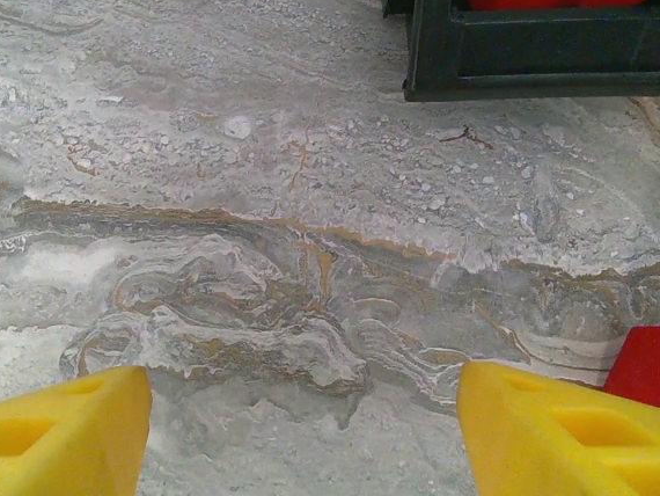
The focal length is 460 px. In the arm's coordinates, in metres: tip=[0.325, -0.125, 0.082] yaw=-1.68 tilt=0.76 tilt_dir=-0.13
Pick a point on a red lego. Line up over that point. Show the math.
Red lego: pixel (632, 379)
Going straight down, the gripper lands at: (297, 379)
Error right in the image ≈ 0.108 m
Error up in the image ≈ 0.000 m
Image right, in the arm's axes = (cos(yaw), sin(yaw)) = (cos(-1.68), sin(-1.68)) = (-0.109, -0.994)
Image up, in the arm's axes = (-sin(yaw), cos(yaw)) = (0.994, -0.109)
Move = error right × image right + error up × image up = 0.108 × (-0.109, -0.994) + 0.000 × (0.994, -0.109) = (-0.012, -0.107) m
New position = tip + move = (0.325, -0.125) + (-0.012, -0.107) = (0.313, -0.232) m
Length of the move = √((-0.012)² + (-0.107)²) = 0.108 m
Lined up before moving (within 0.02 m)? 0.108 ≥ 0.02, so no
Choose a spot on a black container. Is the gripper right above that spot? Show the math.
Black container: pixel (468, 55)
Going straight down, the gripper lands at: (297, 379)
Error right in the image ≈ 0.054 m
Error up in the image ≈ 0.100 m
Image right, in the arm's axes = (cos(yaw), sin(yaw)) = (cos(-1.68), sin(-1.68)) = (-0.109, -0.994)
Image up, in the arm's axes = (-sin(yaw), cos(yaw)) = (0.994, -0.109)
Move = error right × image right + error up × image up = 0.054 × (-0.109, -0.994) + 0.100 × (0.994, -0.109) = (0.094, -0.065) m
New position = tip + move = (0.325, -0.125) + (0.094, -0.065) = (0.419, -0.190) m
Length of the move = √(0.094² + (-0.065)²) = 0.114 m
Lined up (within 0.02 m)? 0.114 ≥ 0.02, so no
